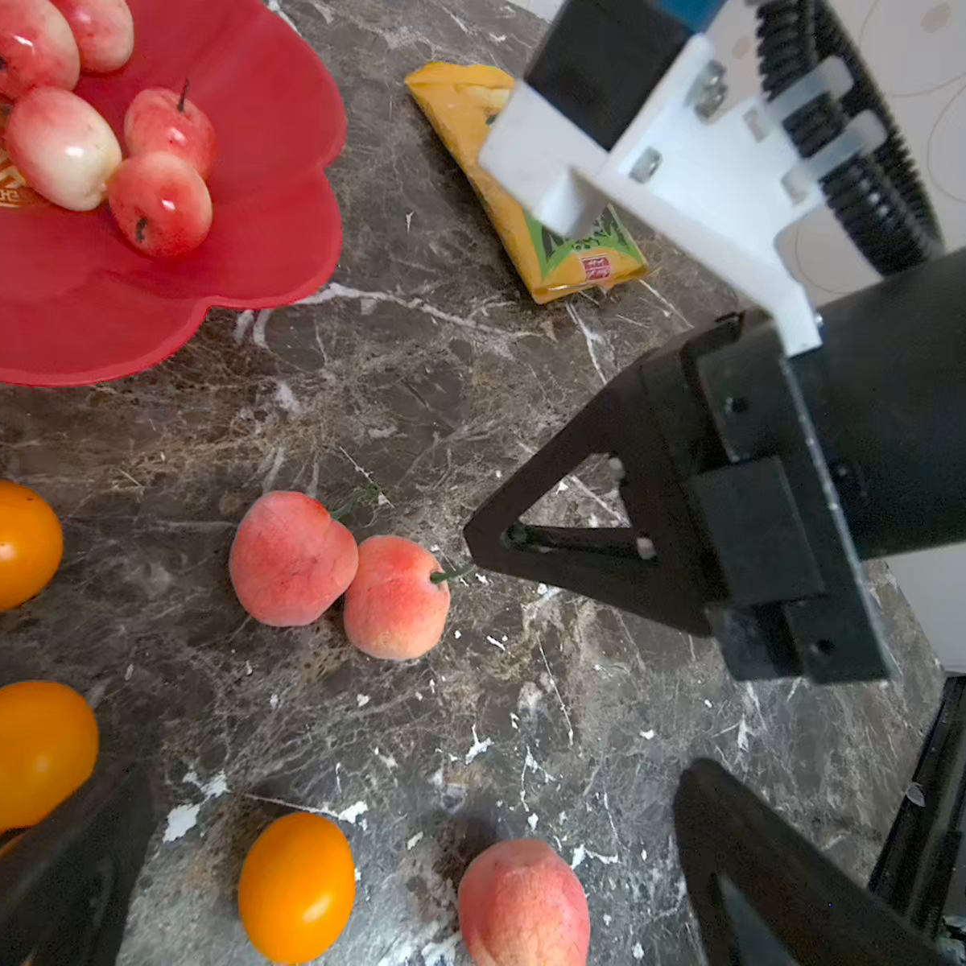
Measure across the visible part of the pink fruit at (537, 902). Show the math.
True span ≈ 4.1 cm
Opposite edges: (459, 902), (586, 902)
Apparent span = 586 − 459 = 127 px
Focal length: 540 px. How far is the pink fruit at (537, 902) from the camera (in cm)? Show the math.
Depth = focal length × true span / apparent span = 540 × 4.1 / 127 = 17.4 cm
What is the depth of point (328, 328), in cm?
26.1
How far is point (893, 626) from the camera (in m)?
0.46
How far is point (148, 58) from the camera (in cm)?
24.6
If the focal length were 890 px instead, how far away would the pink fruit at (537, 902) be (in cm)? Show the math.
Depth = focal length × true span / apparent span = 890 × 4.1 / 127 = 28.7 cm
